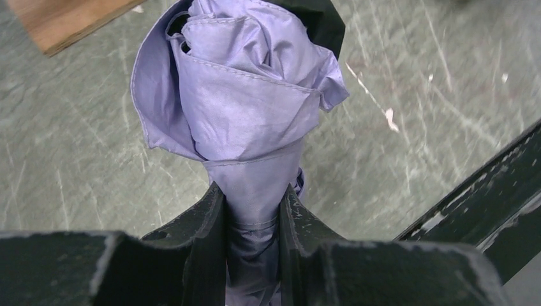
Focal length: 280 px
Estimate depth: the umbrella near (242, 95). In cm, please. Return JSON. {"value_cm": 9.8}
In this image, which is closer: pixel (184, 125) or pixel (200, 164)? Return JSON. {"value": "pixel (184, 125)"}
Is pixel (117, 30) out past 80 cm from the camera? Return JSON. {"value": false}
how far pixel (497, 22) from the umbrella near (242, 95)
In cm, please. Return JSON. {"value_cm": 47.0}
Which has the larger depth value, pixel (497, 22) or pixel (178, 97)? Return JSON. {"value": "pixel (497, 22)"}
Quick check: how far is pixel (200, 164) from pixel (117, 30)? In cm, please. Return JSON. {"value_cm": 20.6}
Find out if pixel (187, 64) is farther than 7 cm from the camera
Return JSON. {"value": true}
